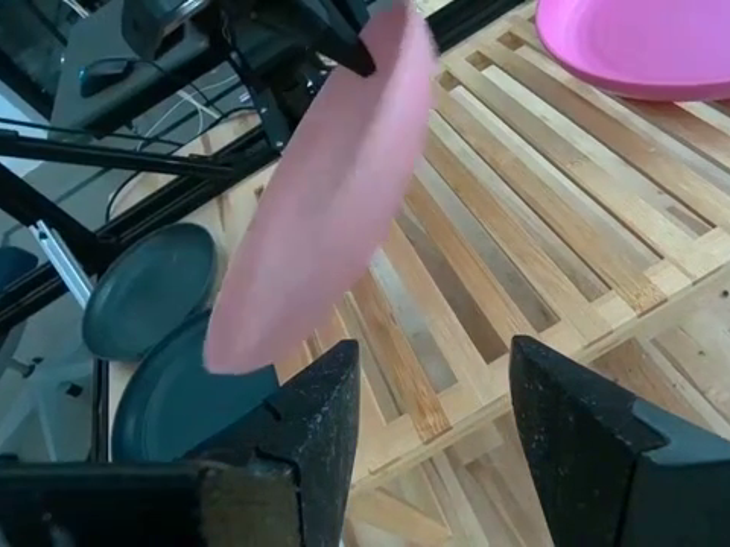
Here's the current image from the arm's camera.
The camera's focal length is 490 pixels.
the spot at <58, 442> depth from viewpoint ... 170.9 centimetres.
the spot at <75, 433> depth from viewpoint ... 170.2 centimetres.
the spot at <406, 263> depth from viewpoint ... 27.7 centimetres.
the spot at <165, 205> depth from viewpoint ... 74.6 centimetres.
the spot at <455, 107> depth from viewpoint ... 34.0 centimetres.
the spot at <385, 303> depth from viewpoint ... 26.9 centimetres.
